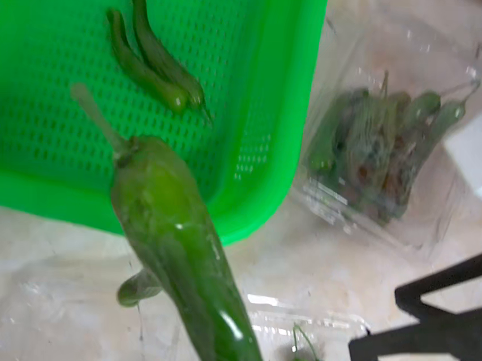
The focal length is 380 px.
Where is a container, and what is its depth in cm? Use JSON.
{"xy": [384, 186], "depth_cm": 33.2}
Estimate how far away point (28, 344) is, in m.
0.28
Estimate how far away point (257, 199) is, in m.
0.23
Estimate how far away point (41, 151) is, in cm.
29.4
